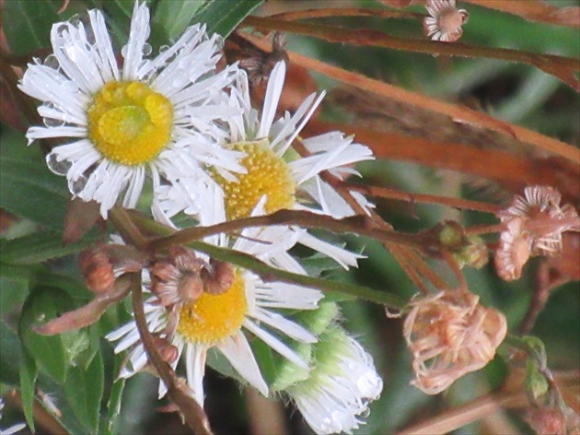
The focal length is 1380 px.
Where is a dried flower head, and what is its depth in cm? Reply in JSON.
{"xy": [450, 337], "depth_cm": 10.8}
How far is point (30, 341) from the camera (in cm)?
12.4
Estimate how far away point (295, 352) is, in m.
0.129
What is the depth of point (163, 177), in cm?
12.2
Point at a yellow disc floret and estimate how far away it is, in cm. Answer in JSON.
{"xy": [130, 123], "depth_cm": 11.9}
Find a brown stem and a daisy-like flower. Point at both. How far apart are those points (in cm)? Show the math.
Brown stem: at (298, 221), depth ≈ 10.7 cm
Daisy-like flower: at (228, 311), depth ≈ 12.9 cm
Offset in the image plane ≈ 1.1 cm
Depth offset = 12.9 - 10.7 = 2.2 cm
Distance = √(offset in the image plane² + depth offset²) = √(1.1² + 2.2²) = 2.5 cm
